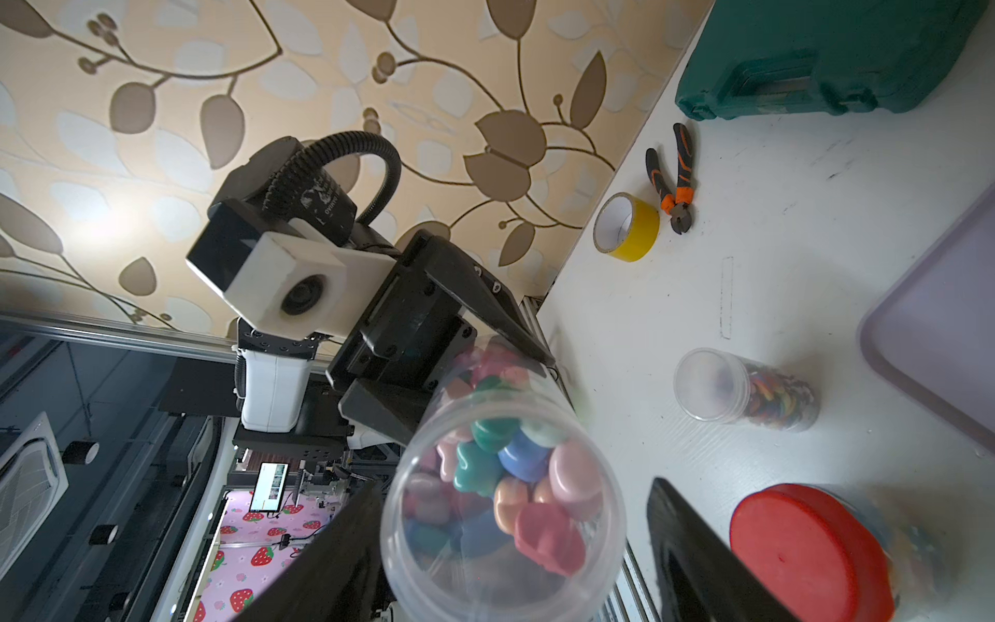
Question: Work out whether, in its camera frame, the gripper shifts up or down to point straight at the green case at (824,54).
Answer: up

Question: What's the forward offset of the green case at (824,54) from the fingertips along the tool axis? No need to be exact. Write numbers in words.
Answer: thirty centimetres

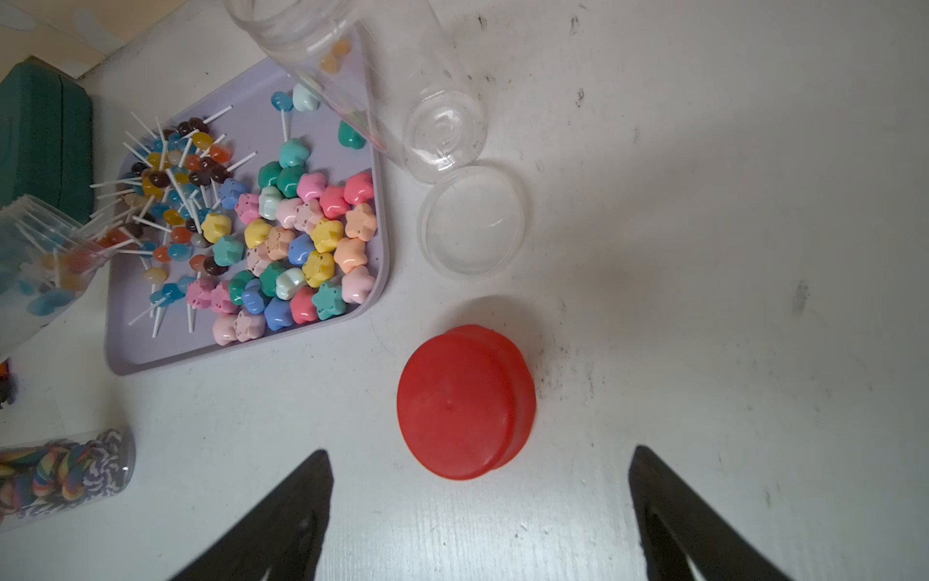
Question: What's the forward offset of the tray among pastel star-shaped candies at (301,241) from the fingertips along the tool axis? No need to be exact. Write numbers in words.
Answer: sixteen centimetres

